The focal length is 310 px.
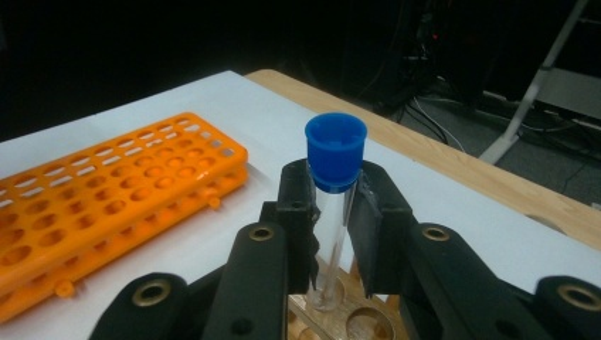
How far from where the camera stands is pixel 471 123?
170.5 cm

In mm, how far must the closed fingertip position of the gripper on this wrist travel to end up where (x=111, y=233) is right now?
212

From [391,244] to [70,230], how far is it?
0.849 feet

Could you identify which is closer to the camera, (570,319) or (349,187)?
(570,319)

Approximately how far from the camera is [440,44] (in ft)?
6.206

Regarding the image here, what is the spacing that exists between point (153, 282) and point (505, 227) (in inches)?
13.84

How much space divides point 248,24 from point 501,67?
1.497 metres

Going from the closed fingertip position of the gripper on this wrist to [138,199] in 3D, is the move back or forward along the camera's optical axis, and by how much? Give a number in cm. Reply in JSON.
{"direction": "forward", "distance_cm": 16.2}

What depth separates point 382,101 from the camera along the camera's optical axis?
1.623 m

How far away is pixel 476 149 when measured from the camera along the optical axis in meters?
1.524

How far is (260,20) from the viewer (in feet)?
4.818

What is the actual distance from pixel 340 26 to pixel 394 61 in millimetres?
308

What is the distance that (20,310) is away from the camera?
0.222 meters

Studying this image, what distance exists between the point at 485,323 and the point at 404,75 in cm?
182.6

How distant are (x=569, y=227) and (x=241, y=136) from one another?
0.405 metres

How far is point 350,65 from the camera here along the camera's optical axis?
59.91 inches

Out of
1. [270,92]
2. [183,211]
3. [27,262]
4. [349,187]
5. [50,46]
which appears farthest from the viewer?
[50,46]

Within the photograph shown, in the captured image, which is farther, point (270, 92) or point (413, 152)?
point (270, 92)

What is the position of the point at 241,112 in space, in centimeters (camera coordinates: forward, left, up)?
(47.9, 9.0, 8.9)

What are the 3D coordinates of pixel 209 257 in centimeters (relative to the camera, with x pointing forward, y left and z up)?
(27.8, 8.2, -7.9)

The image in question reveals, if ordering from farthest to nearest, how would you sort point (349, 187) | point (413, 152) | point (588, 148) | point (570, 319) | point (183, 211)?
point (588, 148) → point (413, 152) → point (183, 211) → point (349, 187) → point (570, 319)

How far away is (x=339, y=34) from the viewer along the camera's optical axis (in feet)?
4.738

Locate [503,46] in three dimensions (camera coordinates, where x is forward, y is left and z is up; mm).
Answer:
(1343, -897, 544)

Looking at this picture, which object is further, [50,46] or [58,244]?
[50,46]

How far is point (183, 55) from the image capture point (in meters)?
1.189

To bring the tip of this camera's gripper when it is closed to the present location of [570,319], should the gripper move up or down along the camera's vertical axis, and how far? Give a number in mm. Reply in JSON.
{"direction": "down", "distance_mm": 17}

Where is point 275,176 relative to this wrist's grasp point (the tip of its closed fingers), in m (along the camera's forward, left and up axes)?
(0.253, 0.037, -0.001)
